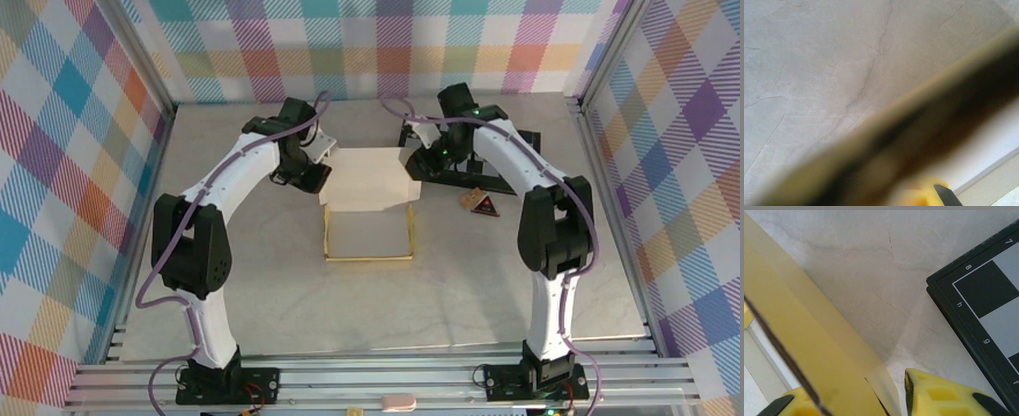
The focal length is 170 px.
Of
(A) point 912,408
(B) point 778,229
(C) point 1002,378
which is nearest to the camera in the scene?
(A) point 912,408

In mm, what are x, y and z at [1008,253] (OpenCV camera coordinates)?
(116, -54, 150)

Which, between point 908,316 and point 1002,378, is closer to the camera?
point 1002,378

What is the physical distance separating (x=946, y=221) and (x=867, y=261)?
0.367ft

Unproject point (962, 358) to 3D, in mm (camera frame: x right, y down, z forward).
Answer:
(93, 51, 189)

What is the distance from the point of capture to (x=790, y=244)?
0.889 feet

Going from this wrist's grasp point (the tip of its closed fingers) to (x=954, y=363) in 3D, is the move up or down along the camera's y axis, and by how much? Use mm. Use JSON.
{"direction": "down", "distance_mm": 21}

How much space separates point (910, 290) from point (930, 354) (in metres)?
0.08

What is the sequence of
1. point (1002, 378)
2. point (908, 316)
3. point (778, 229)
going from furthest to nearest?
point (778, 229) → point (908, 316) → point (1002, 378)

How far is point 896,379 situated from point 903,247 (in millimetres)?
168

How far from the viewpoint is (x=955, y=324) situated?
0.517ft

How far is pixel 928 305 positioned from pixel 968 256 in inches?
2.72

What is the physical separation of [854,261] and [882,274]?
4.5cm

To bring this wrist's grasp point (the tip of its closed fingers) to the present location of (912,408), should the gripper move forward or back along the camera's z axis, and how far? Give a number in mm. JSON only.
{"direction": "back", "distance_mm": 17}

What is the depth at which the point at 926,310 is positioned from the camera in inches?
8.06

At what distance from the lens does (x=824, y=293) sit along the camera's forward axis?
0.807ft

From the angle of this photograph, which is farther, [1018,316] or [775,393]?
[775,393]

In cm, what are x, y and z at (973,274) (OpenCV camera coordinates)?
(8.8, -3.7, 15.7)

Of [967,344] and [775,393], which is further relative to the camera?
[775,393]

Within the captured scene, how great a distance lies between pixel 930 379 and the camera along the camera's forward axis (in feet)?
0.25

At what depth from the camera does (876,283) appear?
0.739 feet

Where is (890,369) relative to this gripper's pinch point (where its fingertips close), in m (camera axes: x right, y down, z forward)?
(0.012, 0.035, 0.116)

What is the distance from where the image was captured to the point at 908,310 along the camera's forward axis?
211mm

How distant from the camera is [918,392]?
0.07m

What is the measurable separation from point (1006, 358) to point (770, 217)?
38.9cm

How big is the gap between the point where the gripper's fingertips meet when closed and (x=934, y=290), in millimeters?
105

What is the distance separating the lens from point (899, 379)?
206 millimetres
